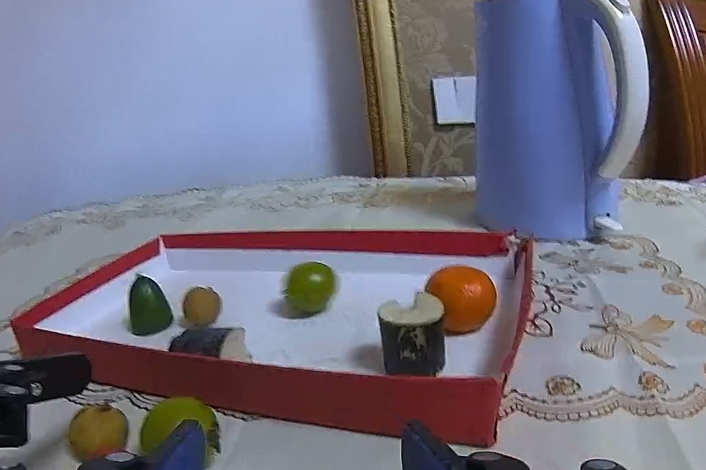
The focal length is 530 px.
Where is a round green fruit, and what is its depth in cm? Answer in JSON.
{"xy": [310, 286], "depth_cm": 33.8}
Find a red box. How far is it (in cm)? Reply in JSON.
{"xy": [281, 393], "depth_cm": 23.5}
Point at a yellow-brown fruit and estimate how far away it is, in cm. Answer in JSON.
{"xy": [99, 431], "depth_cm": 22.5}
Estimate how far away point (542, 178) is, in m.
0.413
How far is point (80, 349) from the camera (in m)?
0.289
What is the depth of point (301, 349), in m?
0.308
